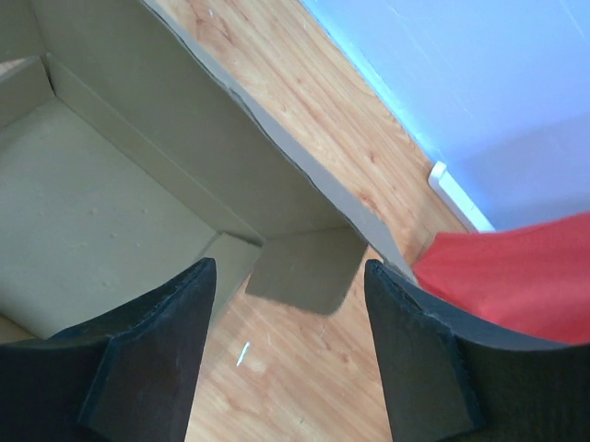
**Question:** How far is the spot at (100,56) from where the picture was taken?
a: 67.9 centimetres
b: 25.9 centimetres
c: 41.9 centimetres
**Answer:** b

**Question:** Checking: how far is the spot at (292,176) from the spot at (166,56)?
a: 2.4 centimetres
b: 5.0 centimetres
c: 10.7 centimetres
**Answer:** c

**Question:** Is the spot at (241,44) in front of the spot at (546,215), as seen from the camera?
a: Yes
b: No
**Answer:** a

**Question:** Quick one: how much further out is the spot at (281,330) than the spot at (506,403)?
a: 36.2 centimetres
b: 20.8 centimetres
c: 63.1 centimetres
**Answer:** a

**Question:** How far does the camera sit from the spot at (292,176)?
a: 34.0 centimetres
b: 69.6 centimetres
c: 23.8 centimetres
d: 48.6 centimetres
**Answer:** c

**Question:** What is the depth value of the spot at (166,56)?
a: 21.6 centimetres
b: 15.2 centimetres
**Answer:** a

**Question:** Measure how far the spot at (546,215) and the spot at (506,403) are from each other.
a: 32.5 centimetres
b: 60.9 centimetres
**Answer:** b

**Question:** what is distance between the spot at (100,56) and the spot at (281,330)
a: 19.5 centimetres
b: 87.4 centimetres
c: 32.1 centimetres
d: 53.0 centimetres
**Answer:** c

